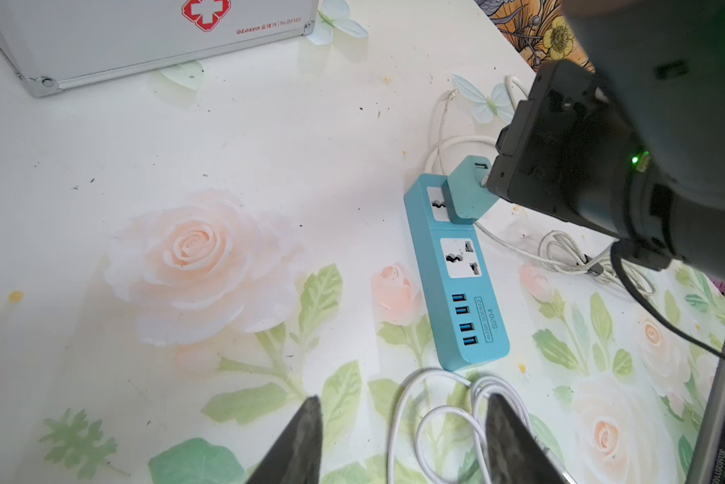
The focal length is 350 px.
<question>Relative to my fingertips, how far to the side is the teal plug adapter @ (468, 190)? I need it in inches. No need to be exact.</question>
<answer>2 right</answer>
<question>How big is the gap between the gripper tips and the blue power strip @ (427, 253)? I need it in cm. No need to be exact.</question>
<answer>21</answer>
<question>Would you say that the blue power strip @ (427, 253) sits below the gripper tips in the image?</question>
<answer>no</answer>
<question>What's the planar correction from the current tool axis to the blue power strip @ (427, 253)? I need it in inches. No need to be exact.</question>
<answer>1 right, 3 down</answer>
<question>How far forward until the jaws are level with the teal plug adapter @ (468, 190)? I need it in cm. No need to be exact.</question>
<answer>21</answer>
